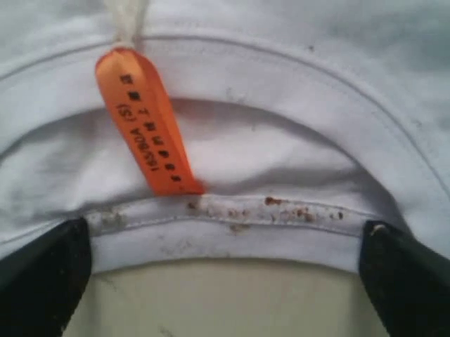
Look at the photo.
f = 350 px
Would pulling the orange neck tag at pixel x=148, y=134 toward the collar at pixel x=281, y=239 mean dragging it to the left in the image?
Answer:
no
If the orange neck tag at pixel x=148, y=134 tows the collar at pixel x=281, y=239 behind it, which way is the pair heading in the image, right or left?
Answer:
left
